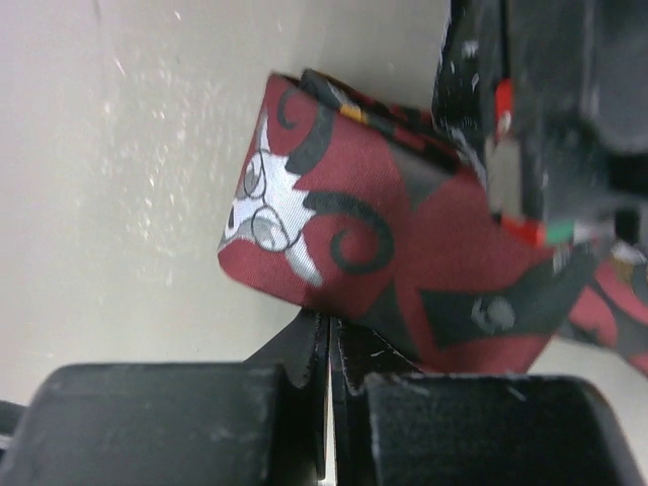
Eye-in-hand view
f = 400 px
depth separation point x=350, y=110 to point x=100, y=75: 1.5 in
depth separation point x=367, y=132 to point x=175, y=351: 2.6 in
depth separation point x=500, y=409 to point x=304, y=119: 2.7 in
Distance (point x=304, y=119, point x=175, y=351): 4.5 in
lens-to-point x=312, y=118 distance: 3.9 in
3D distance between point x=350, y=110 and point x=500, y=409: 3.2 in
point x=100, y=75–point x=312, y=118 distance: 3.5 in
